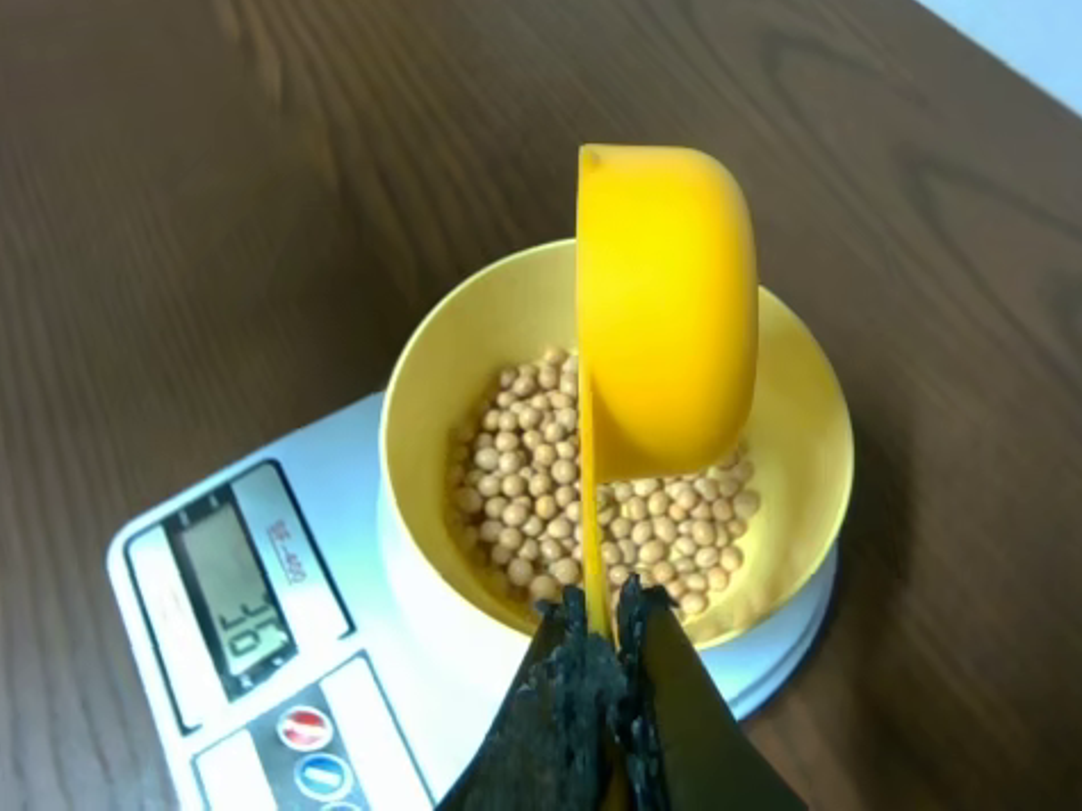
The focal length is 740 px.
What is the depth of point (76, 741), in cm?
22.1
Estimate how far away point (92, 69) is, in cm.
37.8
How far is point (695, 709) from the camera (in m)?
0.067
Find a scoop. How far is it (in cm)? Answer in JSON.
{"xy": [675, 310], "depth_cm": 11.1}
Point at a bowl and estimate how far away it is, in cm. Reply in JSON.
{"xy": [809, 447], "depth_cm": 19.8}
